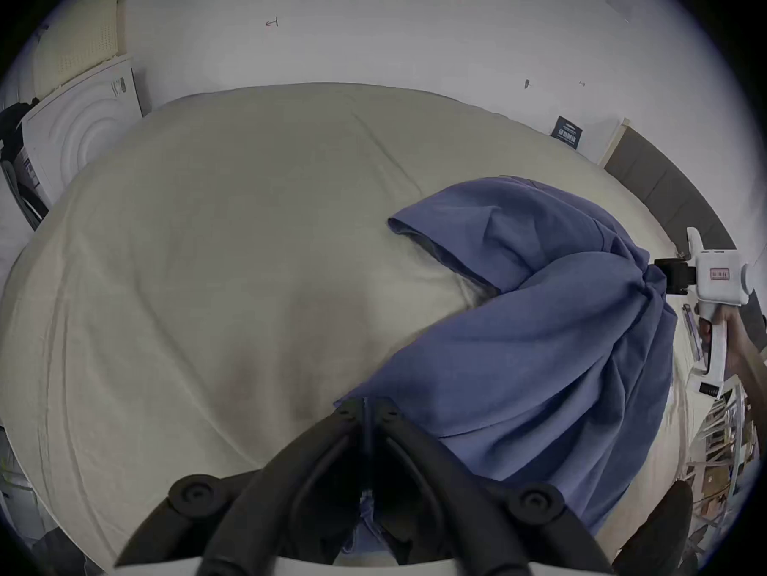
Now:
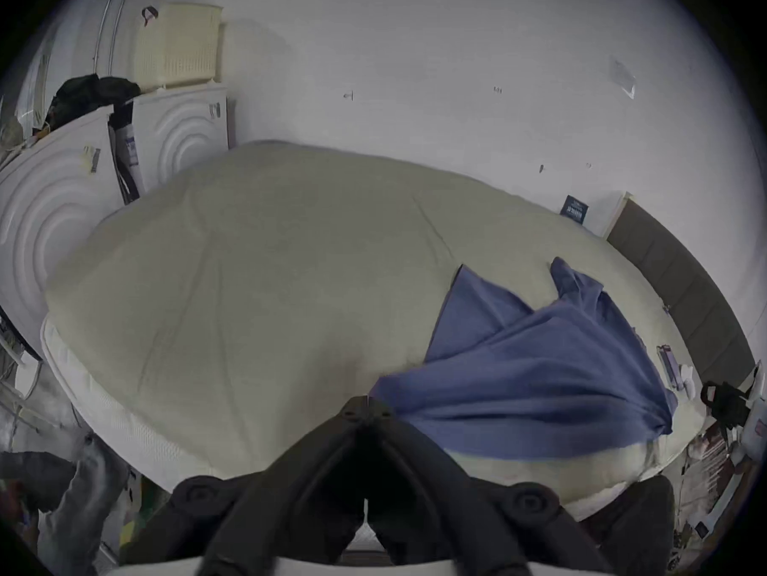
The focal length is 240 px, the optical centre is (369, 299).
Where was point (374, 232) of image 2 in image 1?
[272, 181]
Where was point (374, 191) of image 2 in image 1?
[293, 118]
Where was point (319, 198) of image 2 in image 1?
[203, 148]
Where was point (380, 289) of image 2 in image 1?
[259, 317]
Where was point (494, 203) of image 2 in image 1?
[475, 121]
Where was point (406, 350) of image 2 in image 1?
hidden
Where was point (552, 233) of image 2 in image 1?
[552, 159]
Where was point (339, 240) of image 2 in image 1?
[204, 212]
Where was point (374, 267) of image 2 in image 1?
[253, 258]
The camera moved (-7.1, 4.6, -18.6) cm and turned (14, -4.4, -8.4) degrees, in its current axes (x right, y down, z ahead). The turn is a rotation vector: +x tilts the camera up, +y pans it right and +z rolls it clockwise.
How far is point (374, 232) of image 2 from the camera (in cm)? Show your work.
Match in image 1: (272, 181)
Lens distortion: too large to triangulate
Estimated depth ≈ 40.9 cm
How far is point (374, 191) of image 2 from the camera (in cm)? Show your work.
Match in image 1: (293, 118)
Lens distortion: too large to triangulate
Estimated depth ≈ 55.9 cm
